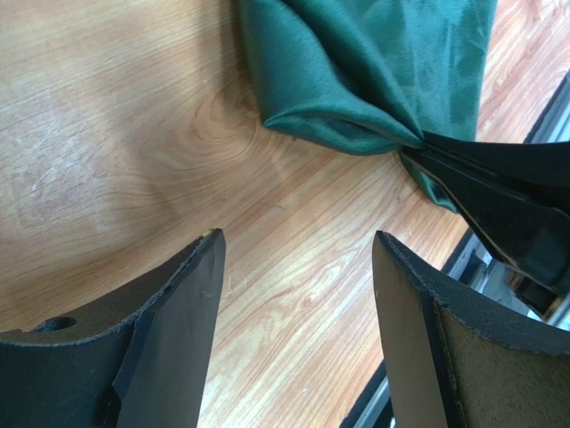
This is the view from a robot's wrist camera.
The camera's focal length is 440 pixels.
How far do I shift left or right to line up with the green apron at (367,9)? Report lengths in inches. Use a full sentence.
To line the gripper up with the green apron at (367,9), it needs to move 1.4 in right.

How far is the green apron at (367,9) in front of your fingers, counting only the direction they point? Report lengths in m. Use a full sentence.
Along the gripper's pointing direction, the green apron at (367,9) lies ahead of the fingertips by 0.139 m.

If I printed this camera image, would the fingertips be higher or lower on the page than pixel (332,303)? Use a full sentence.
In the camera image, the fingertips appear higher than pixel (332,303).

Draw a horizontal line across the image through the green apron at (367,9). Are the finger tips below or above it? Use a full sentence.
The finger tips appear below the green apron at (367,9) in the image.

